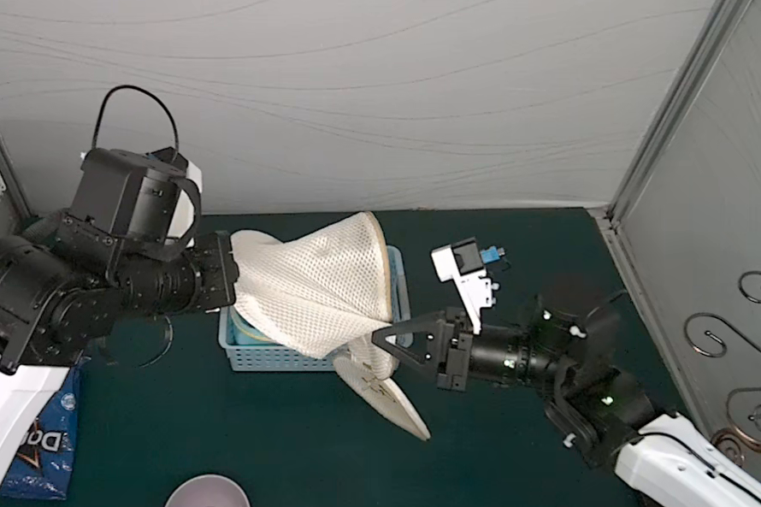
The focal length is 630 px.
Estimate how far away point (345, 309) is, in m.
0.661
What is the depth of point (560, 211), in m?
1.242
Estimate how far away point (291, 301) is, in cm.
63.8
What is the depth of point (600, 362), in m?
0.576
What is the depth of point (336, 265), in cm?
66.6
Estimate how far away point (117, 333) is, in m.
0.428
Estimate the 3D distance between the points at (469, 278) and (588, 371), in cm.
13.8
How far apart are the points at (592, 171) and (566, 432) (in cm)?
78.7
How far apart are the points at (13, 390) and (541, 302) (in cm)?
44.1
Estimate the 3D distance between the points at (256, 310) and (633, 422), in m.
0.354
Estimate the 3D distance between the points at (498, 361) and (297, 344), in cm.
19.9
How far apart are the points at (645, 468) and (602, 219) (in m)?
0.855
